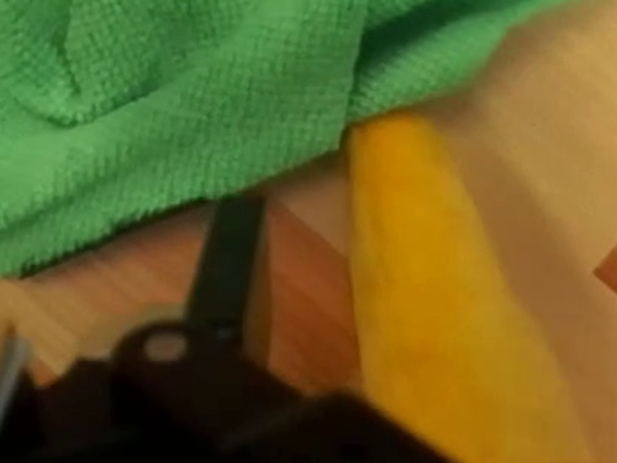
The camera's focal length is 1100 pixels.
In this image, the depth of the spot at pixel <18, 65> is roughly 22 centimetres.
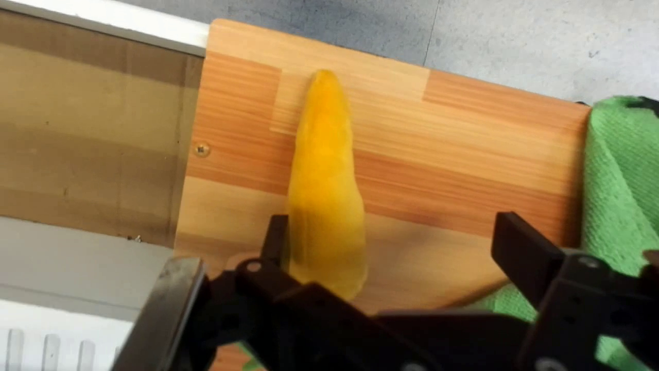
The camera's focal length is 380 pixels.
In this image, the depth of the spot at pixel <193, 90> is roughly 26 centimetres.
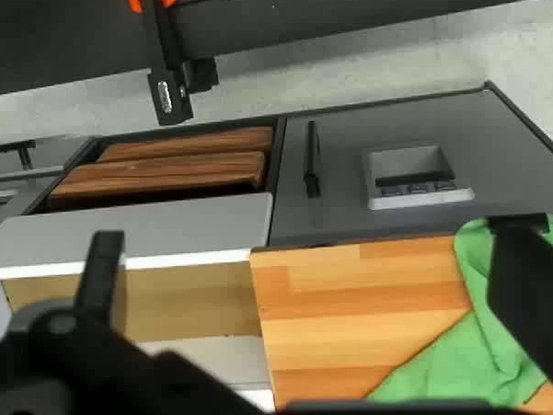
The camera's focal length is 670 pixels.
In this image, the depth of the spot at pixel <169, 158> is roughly 108 centimetres.
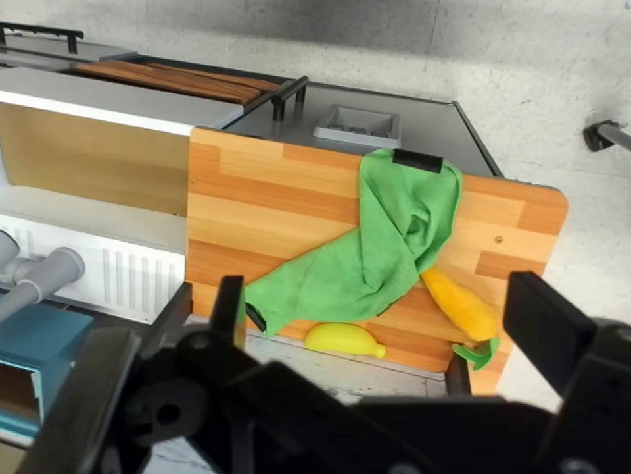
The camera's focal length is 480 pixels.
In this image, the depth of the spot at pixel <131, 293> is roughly 65 centimetres.
